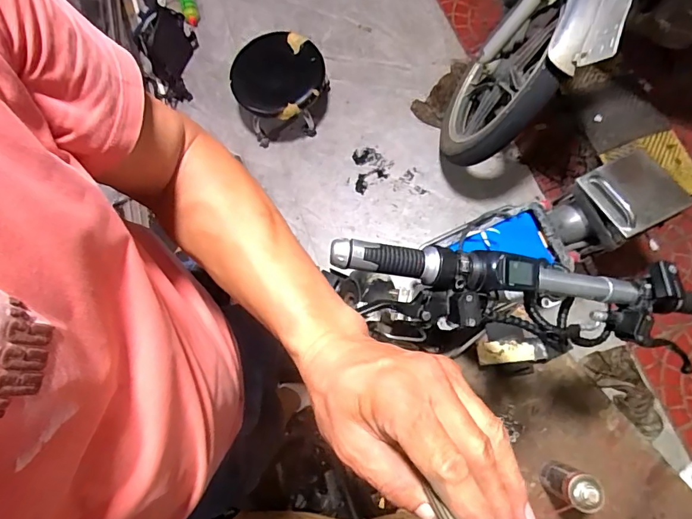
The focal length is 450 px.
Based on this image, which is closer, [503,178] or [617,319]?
[617,319]

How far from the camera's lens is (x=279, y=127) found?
5.182ft

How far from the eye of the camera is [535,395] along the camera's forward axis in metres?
1.02

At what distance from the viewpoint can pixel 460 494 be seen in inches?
8.94

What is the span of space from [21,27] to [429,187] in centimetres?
138.7

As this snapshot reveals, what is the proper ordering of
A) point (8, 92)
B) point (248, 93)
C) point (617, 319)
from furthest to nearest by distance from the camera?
point (248, 93)
point (617, 319)
point (8, 92)

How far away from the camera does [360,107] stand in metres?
1.65

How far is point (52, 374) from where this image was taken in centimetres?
23.7

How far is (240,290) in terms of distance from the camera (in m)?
0.36

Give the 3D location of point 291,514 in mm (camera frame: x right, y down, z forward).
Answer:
(-130, 612, 1075)

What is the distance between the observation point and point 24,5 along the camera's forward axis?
9.03 inches

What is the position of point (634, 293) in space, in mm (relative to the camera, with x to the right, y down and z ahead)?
(396, 46, 614)

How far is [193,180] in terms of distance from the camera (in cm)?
36.3

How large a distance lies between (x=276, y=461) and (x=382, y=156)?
1050 mm

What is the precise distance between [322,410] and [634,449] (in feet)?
3.21

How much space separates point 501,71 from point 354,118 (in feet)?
1.76

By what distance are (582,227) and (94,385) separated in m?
1.27

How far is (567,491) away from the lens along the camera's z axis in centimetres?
83.6

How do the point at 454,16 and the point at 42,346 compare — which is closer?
the point at 42,346

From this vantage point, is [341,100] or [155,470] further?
[341,100]

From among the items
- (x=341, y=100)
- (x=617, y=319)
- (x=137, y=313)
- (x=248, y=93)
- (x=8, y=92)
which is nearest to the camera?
(x=8, y=92)

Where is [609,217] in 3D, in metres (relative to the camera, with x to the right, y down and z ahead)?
(0.649, -0.104, 1.102)

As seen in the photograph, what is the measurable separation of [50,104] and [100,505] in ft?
0.88
